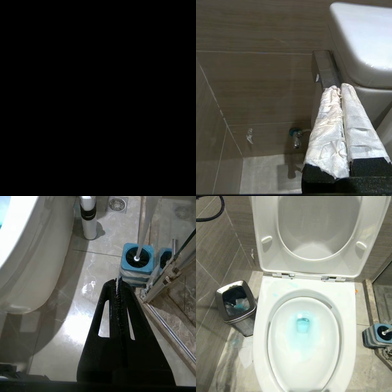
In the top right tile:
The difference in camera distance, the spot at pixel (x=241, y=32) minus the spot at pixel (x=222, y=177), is -7 in.
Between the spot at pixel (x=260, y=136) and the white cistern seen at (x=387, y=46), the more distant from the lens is the spot at pixel (x=260, y=136).
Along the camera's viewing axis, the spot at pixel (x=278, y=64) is 19 in out.
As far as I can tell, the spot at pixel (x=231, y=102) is 23 in from the camera.
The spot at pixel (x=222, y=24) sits 16 in from the camera.
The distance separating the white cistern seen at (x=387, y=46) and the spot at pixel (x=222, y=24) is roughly 13 in.
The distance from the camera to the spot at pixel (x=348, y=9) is 11 in.
